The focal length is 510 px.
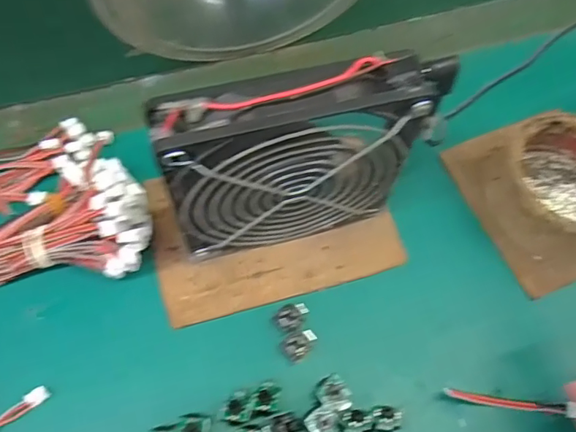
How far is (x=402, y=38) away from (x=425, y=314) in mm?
221

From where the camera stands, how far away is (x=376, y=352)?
0.299 m

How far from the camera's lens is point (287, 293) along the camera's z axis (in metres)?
0.300

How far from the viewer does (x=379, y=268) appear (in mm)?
307

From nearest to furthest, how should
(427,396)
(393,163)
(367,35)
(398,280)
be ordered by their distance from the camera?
(393,163)
(427,396)
(398,280)
(367,35)

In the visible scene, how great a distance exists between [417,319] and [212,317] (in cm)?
12.0

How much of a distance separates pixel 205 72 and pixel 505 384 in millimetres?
283

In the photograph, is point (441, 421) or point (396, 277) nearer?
point (441, 421)

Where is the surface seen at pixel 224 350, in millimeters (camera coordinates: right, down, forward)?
(-36, 77, 294)

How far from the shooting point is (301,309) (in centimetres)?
29.3

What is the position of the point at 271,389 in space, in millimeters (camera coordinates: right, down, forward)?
(-9, 92, 271)

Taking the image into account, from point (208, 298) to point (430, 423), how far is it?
5.49 inches

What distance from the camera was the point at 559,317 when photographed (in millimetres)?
292

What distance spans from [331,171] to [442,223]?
0.366ft

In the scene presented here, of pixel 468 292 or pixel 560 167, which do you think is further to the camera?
pixel 560 167

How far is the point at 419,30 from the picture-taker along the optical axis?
1.317 ft

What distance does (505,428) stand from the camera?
26.8cm

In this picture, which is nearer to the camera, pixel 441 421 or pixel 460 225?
pixel 441 421

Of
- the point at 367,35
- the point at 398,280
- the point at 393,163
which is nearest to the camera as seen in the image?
the point at 393,163

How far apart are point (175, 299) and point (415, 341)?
14.1cm

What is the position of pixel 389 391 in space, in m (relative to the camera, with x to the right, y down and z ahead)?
(0.057, 0.098, 0.287)

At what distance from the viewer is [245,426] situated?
0.259 metres

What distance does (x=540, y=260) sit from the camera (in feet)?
1.014
